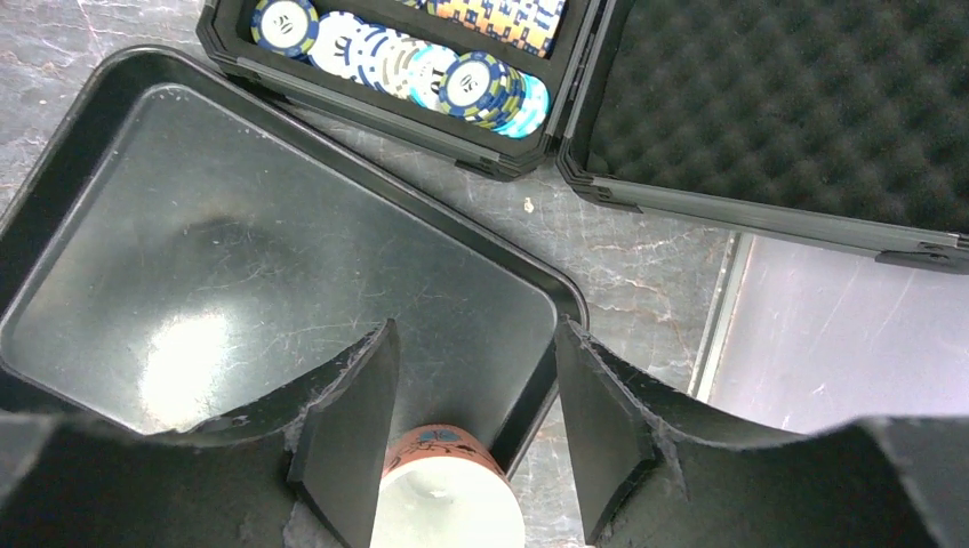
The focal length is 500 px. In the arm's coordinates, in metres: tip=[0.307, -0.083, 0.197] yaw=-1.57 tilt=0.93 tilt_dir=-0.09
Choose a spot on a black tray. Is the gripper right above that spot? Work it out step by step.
Black tray: at (216, 246)
Going straight down, the gripper lands at: (447, 309)
Gap right in the image: about -0.150 m
Gap up in the image: about 0.042 m
Image right, in the arm's axes = (cos(yaw), sin(yaw)) = (cos(-1.57), sin(-1.57)) = (0.001, -1.000)
Image up, in the arm's axes = (-sin(yaw), cos(yaw)) = (1.000, 0.001)
Move = gap right * image right + gap up * image up = -0.150 * (0.001, -1.000) + 0.042 * (1.000, 0.001) = (0.042, 0.150) m
Target = tip + move = (0.307, -0.083) + (0.042, 0.150) = (0.349, 0.067) m
Length of the move = sqrt(0.042^2 + 0.150^2) = 0.156 m
Lined up (within 0.02 m)? 0.156 >= 0.02, so no
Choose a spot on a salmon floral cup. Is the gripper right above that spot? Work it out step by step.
Salmon floral cup: at (449, 502)
Going straight down, the gripper lands at: (447, 309)
Gap right in the image: about -0.002 m
Gap up in the image: about -0.100 m
Image right, in the arm's axes = (cos(yaw), sin(yaw)) = (cos(-1.57), sin(-1.57)) = (0.001, -1.000)
Image up, in the arm's axes = (-sin(yaw), cos(yaw)) = (1.000, 0.001)
Move = gap right * image right + gap up * image up = -0.002 * (0.001, -1.000) + (-0.100) * (1.000, 0.001) = (-0.100, 0.002) m
Target = tip + move = (0.307, -0.083) + (-0.100, 0.002) = (0.207, -0.081) m
Length of the move = sqrt((-0.100)^2 + 0.002^2) = 0.100 m
Lined up (within 0.02 m)? 0.100 >= 0.02, so no
